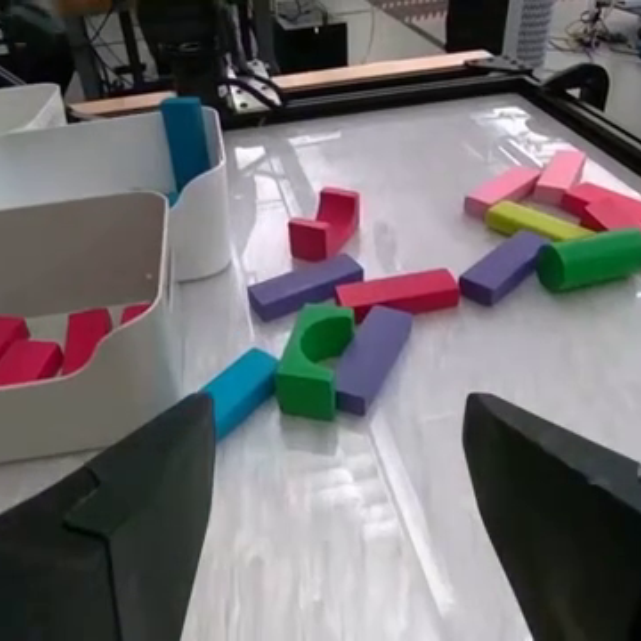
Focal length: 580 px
- Relative to the gripper, is the red block seen at (419, 292) on the left?
= No.
- Relative to the gripper, is the blue block seen at (241, 389) on the left?
= Yes.
- Relative to the gripper, is the yellow block seen at (510, 216) on the left?
= No.
- How far forward is the blue block seen at (241, 389), measured from the fingertips along where the gripper points in centimeters? Roughly is fine. Digits only.
= 18
- What depth does the camera see the red block seen at (419, 292) at in centimeters? Roughly is fine. Digits only.
= 36
- Along the gripper's pointing direction, would the yellow block seen at (510, 216) lie beyond a 50 cm advance?
= No.
